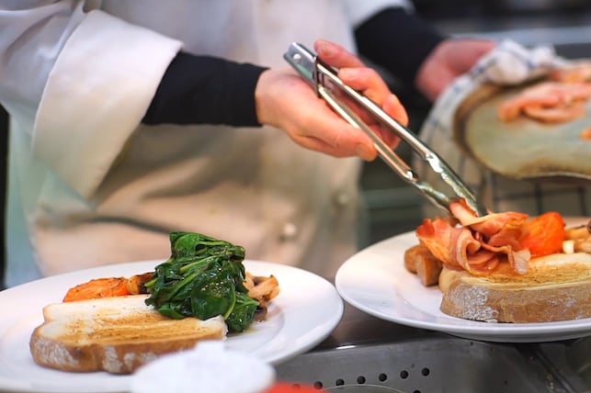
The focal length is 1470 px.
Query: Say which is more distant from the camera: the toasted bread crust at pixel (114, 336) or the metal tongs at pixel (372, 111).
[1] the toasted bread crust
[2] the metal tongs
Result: 2
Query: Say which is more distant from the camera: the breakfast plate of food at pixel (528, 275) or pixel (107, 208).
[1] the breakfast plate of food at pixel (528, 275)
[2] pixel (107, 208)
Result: 2
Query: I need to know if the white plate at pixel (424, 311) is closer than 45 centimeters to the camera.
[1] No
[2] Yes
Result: 1
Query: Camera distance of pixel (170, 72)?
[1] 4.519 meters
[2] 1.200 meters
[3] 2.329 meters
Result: 2
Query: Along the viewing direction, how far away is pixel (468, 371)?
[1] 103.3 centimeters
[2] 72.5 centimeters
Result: 1
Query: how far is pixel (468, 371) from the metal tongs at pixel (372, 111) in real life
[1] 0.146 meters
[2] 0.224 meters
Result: 2
